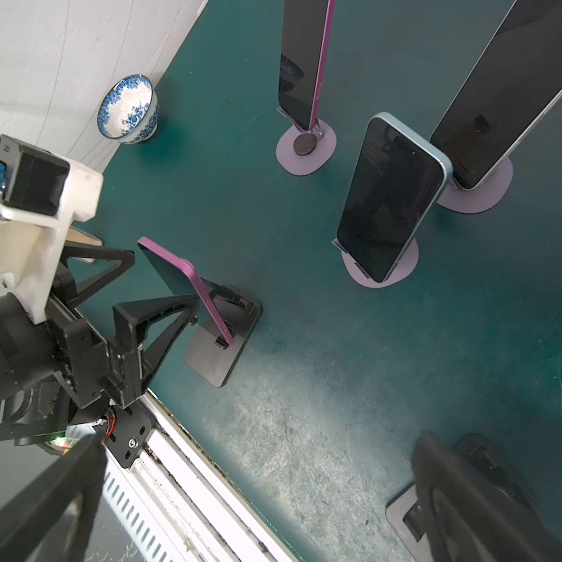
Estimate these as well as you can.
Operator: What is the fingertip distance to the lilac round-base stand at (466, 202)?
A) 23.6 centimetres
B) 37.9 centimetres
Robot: B)
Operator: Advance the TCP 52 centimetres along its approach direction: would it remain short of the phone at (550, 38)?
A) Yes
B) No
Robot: B)
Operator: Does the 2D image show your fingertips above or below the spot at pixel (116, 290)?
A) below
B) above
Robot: A)
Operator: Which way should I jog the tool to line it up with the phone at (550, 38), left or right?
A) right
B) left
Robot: A)
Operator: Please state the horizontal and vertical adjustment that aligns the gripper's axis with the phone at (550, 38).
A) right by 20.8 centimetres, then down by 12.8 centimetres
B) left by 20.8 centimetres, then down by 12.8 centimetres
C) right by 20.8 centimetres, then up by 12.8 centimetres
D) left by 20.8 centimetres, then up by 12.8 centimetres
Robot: C)
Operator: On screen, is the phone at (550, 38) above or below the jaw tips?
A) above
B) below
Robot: A)
